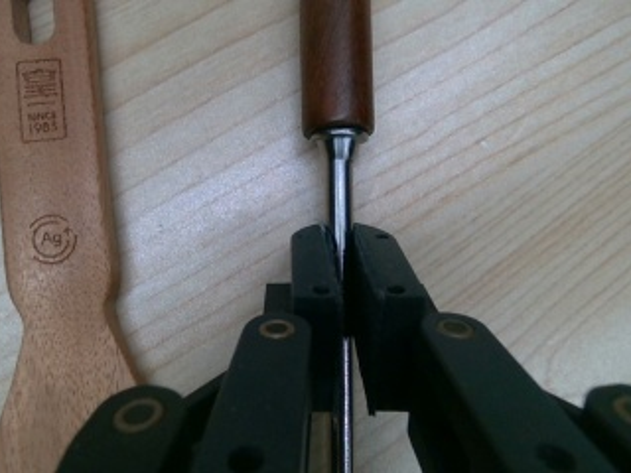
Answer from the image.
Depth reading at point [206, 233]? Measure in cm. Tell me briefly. Its depth is about 11.0 centimeters.
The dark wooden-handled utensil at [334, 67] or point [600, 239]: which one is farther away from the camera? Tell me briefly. The more distant is point [600, 239].
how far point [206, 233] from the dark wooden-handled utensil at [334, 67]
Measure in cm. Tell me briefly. Around 5.2 centimeters.
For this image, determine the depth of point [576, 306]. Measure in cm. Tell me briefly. I'd say 11.9 centimeters.
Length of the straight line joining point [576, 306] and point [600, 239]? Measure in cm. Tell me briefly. 2.0 centimeters or so.
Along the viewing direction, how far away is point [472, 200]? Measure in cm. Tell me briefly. Somewhere near 11.8 centimeters.
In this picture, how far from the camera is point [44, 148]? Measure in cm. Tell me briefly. That's 10.0 centimeters.
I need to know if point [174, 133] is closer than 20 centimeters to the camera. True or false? True.
